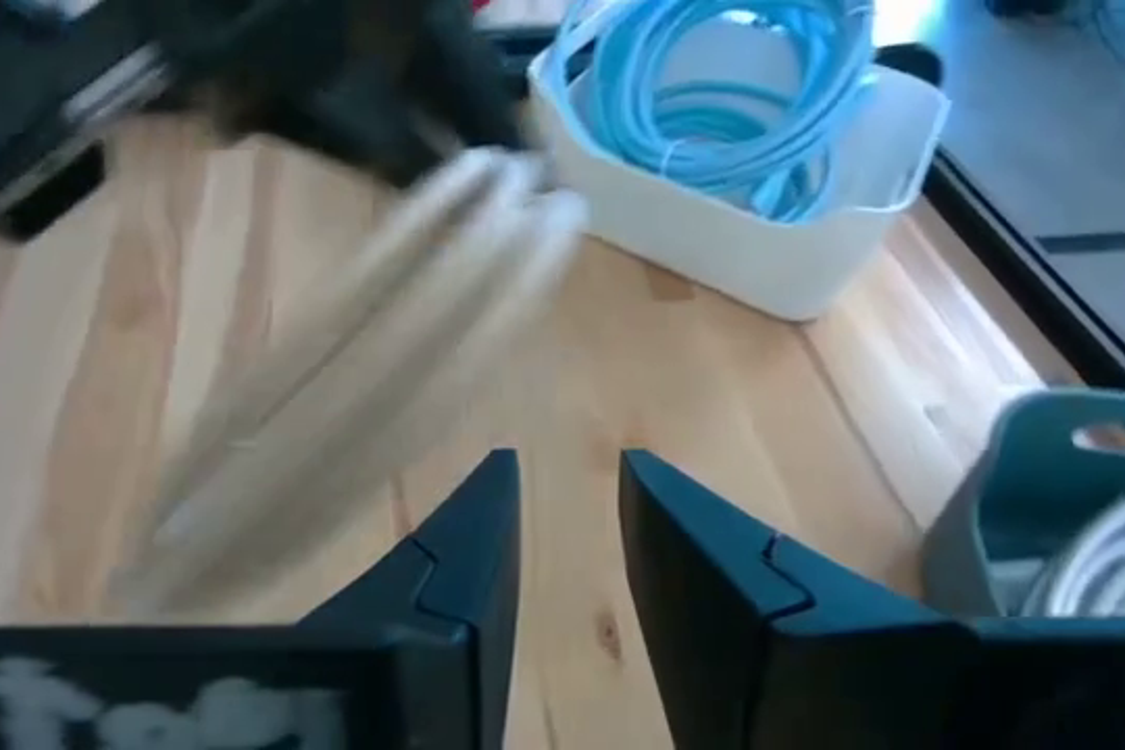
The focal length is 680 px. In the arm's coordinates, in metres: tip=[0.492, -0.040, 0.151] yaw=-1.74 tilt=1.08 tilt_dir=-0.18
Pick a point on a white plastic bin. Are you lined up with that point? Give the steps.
White plastic bin: pixel (784, 267)
Where the gripper would land if lowered vertically: (545, 736)
Offset right in the image ≈ 0.120 m
Offset up in the image ≈ 0.200 m
Image right, in the arm's axes = (cos(yaw), sin(yaw)) = (cos(-1.74), sin(-1.74)) = (-0.168, -0.986)
Image up, in the arm's axes = (-sin(yaw), cos(yaw)) = (0.986, -0.168)
Move = offset right × image right + offset up × image up = 0.120 × (-0.168, -0.986) + 0.200 × (0.986, -0.168) = (0.177, -0.152) m
New position = tip + move = (0.492, -0.040) + (0.177, -0.152) = (0.669, -0.192) m
Distance to move = √(0.177² + (-0.152)²) = 0.233 m
Lined up (within 0.02 m)? 0.233 ≥ 0.02, so no
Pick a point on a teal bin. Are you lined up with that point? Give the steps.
Teal bin: pixel (1044, 482)
Where the gripper would land if lowered vertically: (545, 736)
Offset right in the image ≈ 0.192 m
Offset up in the image ≈ 0.081 m
Image right, in the arm's axes = (cos(yaw), sin(yaw)) = (cos(-1.74), sin(-1.74)) = (-0.168, -0.986)
Image up, in the arm's axes = (-sin(yaw), cos(yaw)) = (0.986, -0.168)
Move = offset right × image right + offset up × image up = 0.192 × (-0.168, -0.986) + 0.081 × (0.986, -0.168) = (0.048, -0.203) m
New position = tip + move = (0.492, -0.040) + (0.048, -0.203) = (0.540, -0.243) m
Distance to move = √(0.048² + (-0.203)²) = 0.209 m
Lined up (within 0.02 m)? 0.209 ≥ 0.02, so no
